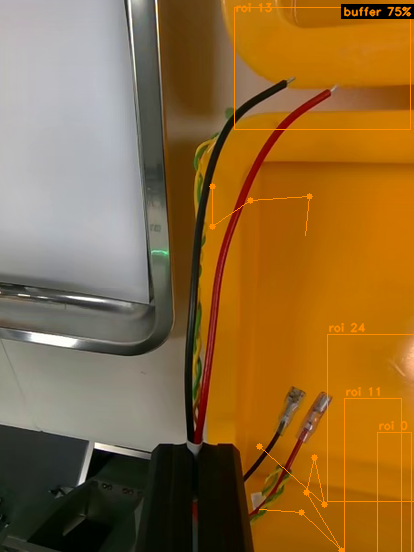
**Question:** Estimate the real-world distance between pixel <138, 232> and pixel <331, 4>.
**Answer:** 140 millimeters

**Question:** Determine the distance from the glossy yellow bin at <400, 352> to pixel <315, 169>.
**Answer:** 125 millimeters

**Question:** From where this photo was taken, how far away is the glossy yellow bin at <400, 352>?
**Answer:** 219 millimeters

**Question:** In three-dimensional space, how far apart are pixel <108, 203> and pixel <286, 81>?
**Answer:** 131 millimeters

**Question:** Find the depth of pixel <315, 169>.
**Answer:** 180 millimeters

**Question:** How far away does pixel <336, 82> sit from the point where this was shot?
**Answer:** 104 millimeters

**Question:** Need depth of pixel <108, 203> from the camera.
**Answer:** 208 millimeters

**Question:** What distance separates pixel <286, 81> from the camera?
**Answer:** 104 millimeters

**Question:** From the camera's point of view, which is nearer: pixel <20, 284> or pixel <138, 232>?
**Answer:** pixel <138, 232>

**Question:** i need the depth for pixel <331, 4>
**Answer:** 148 millimeters

